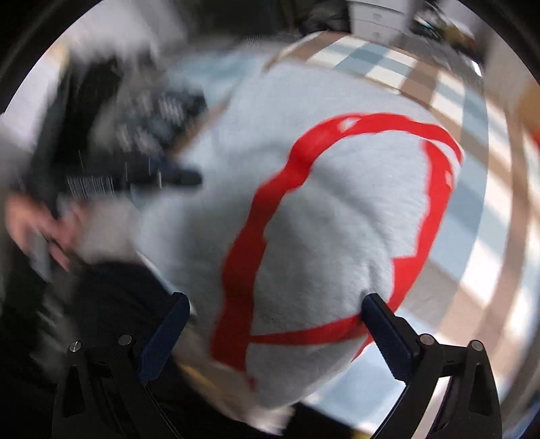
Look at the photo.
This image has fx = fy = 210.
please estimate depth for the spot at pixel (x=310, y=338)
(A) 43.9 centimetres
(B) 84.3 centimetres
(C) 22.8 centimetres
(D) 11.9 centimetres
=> D
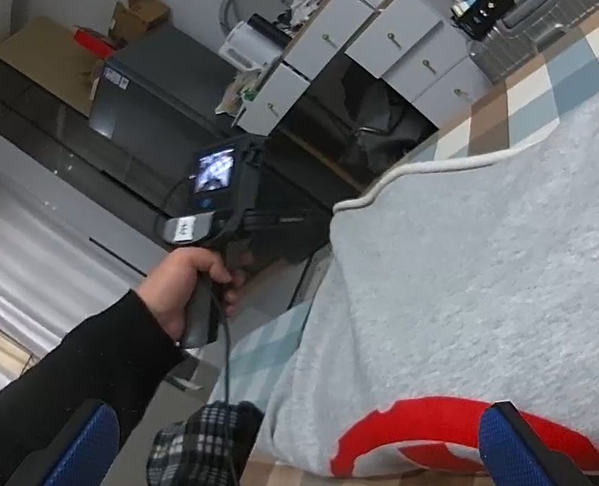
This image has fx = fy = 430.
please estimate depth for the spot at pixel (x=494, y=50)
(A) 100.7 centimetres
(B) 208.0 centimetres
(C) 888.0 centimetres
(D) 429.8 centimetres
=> A
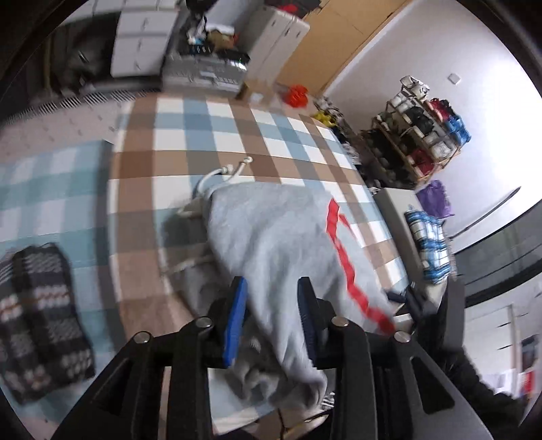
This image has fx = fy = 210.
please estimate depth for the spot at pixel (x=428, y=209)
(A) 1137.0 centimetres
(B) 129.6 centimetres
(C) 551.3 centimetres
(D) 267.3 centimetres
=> B
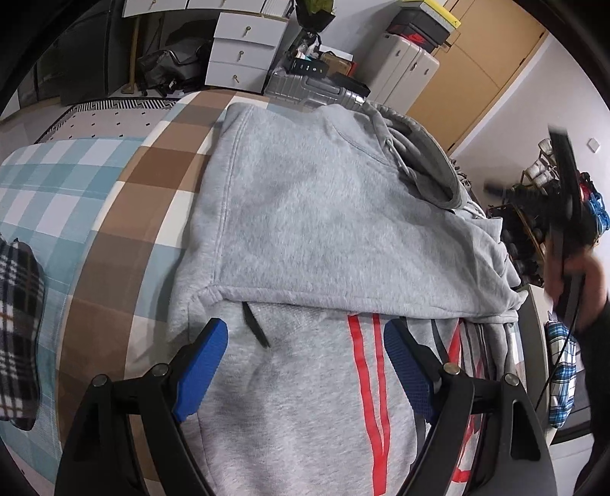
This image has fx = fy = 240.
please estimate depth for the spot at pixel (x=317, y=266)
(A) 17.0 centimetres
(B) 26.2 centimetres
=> A
